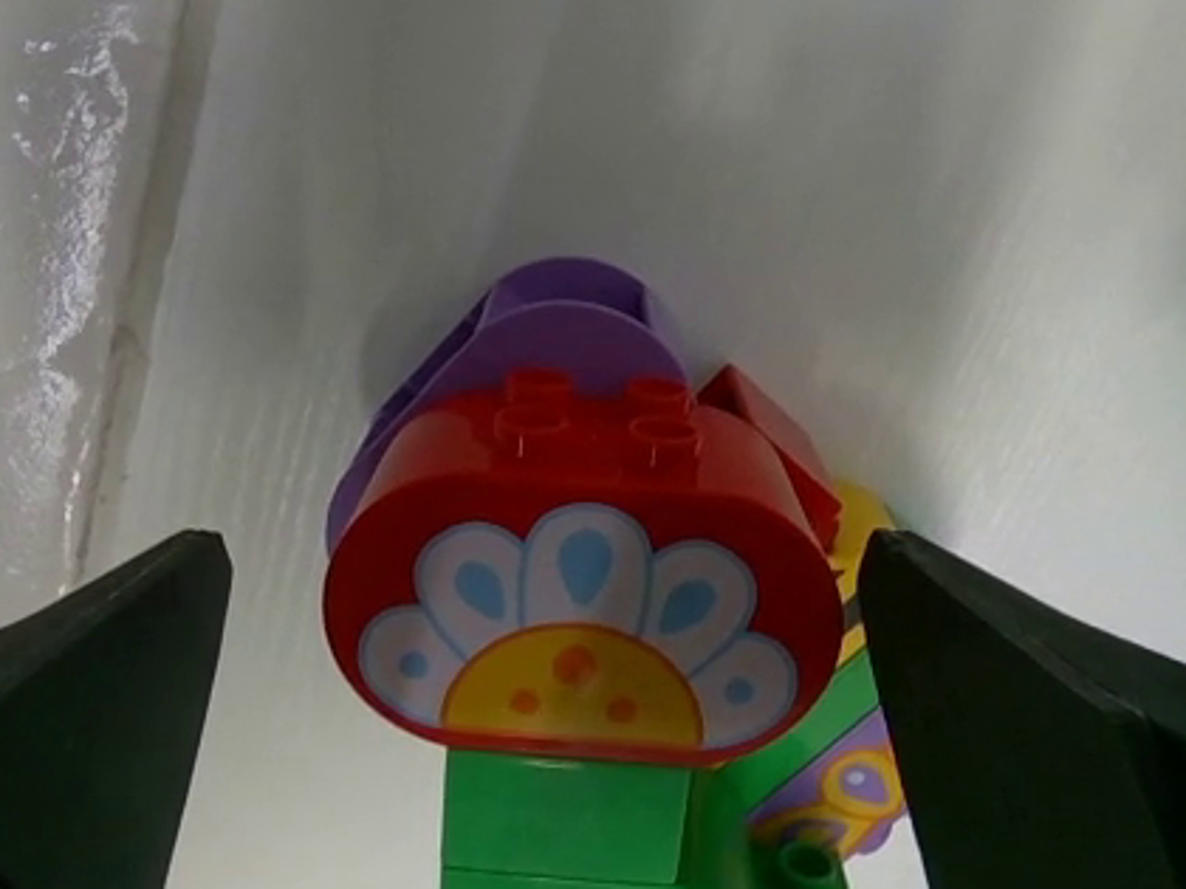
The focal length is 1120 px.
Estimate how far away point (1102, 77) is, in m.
0.169
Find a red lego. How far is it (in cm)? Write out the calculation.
Position in the image: (574, 574)
Endpoints: (340, 545), (833, 586)
Size in the image = √((833 − 340)² + (586 − 545)²) = 495 px
Actual size ≈ 5.9 cm
Distance from the camera = focal length × actual size / size in the image = 1120 × 5.9 / 495 = 13.3 cm
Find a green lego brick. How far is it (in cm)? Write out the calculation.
Position in the image: (523, 814)
Endpoints: (445, 809), (682, 827)
Size in the image = √((682 − 445)² + (827 − 809)²) = 238 px
Actual size ≈ 3.1 cm
Distance from the camera = focal length × actual size / size in the image = 1120 × 3.1 / 238 = 14.6 cm
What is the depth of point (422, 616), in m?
0.134
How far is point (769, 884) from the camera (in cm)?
17.2
